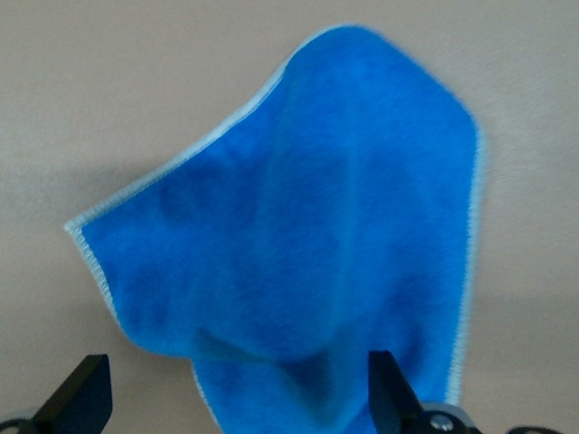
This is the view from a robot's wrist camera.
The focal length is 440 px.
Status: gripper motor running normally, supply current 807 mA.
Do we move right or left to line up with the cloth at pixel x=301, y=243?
The cloth at pixel x=301, y=243? right.

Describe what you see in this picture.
A bright blue cloth with pale stitched edges lies on a plain beige surface, with black gripper fingers at the bottom of the view.

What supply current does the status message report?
807 mA

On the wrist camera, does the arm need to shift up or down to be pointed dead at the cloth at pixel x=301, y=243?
Needs to go up.

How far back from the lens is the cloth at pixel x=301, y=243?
It's roughly 20.1 cm from the lens.

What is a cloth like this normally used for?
Wiping and cleaning

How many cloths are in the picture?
There is one cloth.

